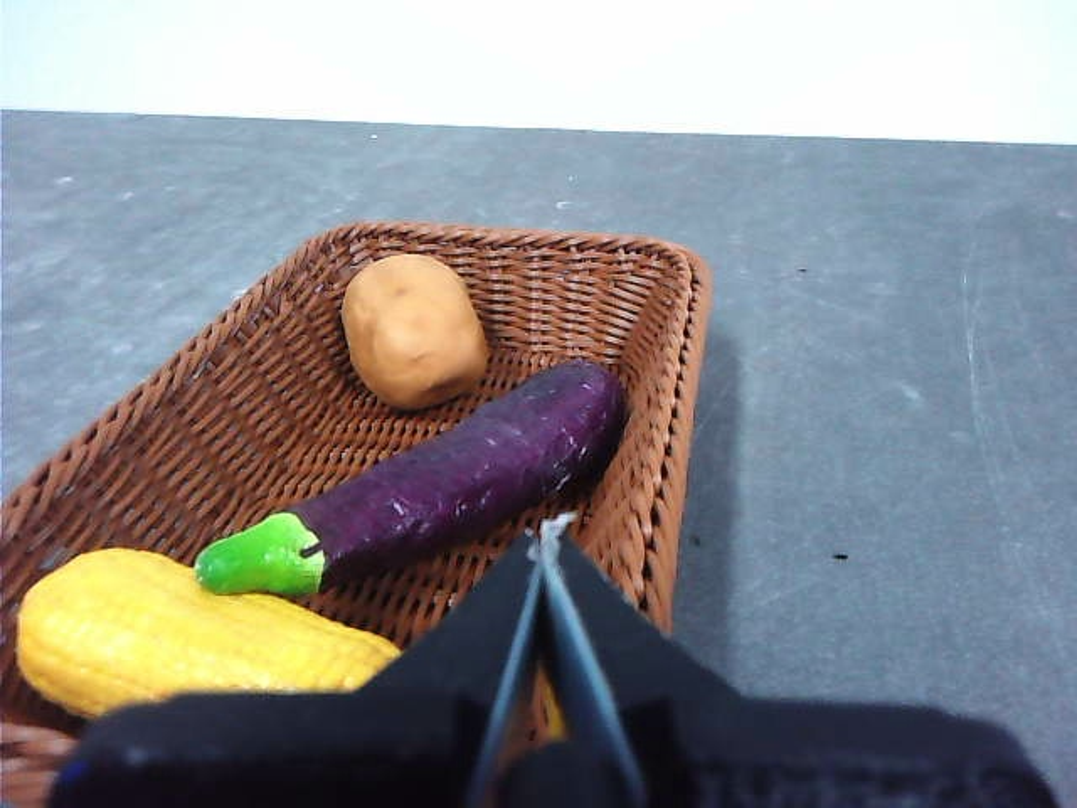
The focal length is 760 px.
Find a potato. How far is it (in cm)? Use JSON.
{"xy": [413, 329], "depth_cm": 29.9}
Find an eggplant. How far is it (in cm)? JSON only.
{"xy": [544, 438], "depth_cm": 26.7}
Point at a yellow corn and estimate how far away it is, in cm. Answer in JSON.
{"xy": [122, 627], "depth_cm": 19.0}
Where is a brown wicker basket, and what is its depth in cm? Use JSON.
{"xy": [256, 419], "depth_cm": 30.4}
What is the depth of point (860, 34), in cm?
63.2
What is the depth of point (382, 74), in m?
0.728
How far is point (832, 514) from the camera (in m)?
0.301
